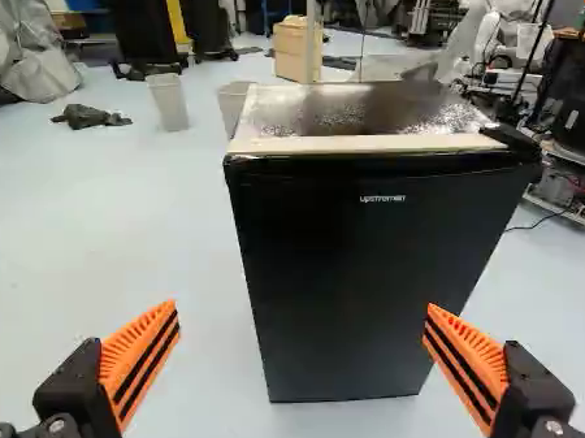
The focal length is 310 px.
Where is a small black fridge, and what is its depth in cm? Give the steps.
Location: (362, 268)
Edges: (240, 246), (501, 235)
Apparent span = sqrt((501 - 240)**2 + (246 - 235)**2) = 261 px
True span ~ 45.6 cm
Distance from the camera = focal length * true span / apparent span = 310 * 45.6 / 261 = 54.2 cm
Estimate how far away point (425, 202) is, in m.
0.490
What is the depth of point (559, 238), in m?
1.532
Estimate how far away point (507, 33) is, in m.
2.227
